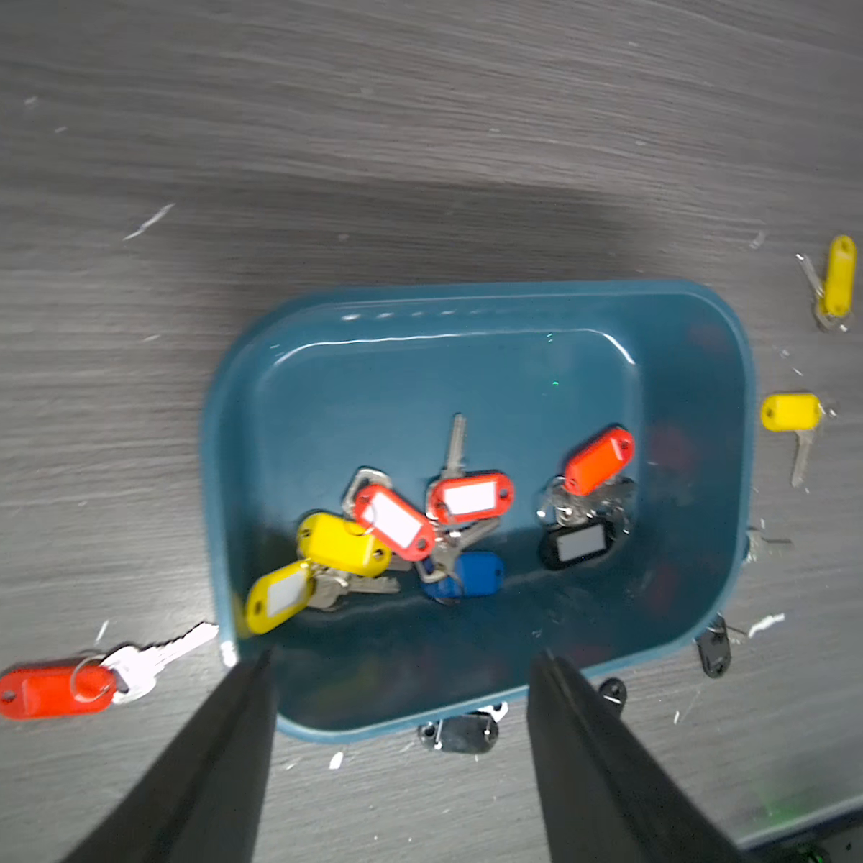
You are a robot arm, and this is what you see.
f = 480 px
Side of the blue-tag key at pixel [478, 577] with respect to the end effector: left or right? Right
Determine the left-right offset of the yellow tag at pixel [334, 541] from the fingertips. (Unit: inches) 1 in to the left
The red-tagged key at pixel [387, 516] within 10 in of the fingers' ends? Yes
In the approach direction, what's the distance between the fingertips and the yellow tag at pixel [334, 541] (inches)? 5 in
Along the approach axis only, how far from the fingertips to the blue-tag key at pixel [478, 577] (inches)? 5 in
